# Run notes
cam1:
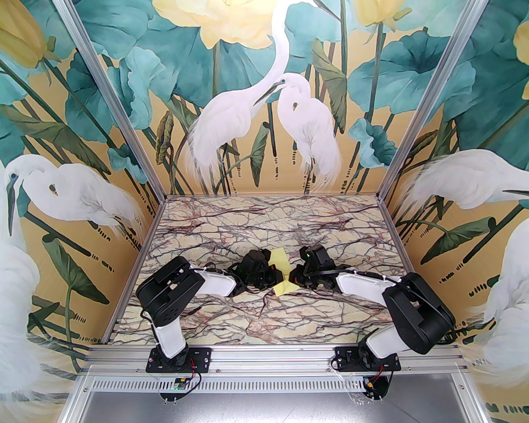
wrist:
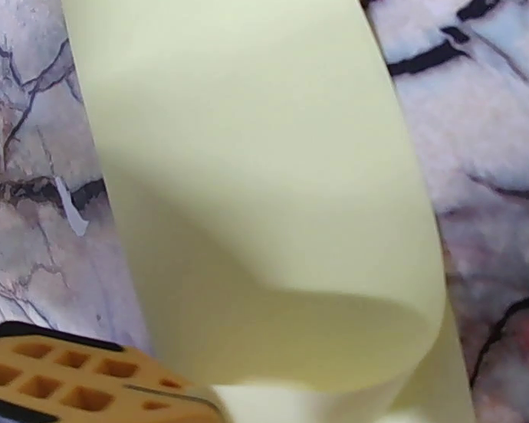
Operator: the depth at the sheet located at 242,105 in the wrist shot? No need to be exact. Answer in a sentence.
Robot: The sheet located at 242,105 in the wrist shot appears at a camera distance of 128 mm.
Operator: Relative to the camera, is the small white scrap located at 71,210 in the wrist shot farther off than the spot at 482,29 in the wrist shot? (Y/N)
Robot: Y
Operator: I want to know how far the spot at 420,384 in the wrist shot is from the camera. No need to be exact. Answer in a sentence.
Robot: The spot at 420,384 in the wrist shot has a depth from the camera of 104 mm.
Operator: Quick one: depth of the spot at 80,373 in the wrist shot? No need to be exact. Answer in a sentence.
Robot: The spot at 80,373 in the wrist shot is at a depth of 111 mm.
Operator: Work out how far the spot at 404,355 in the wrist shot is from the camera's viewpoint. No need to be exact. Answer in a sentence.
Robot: The range from the camera to the spot at 404,355 in the wrist shot is 105 mm.
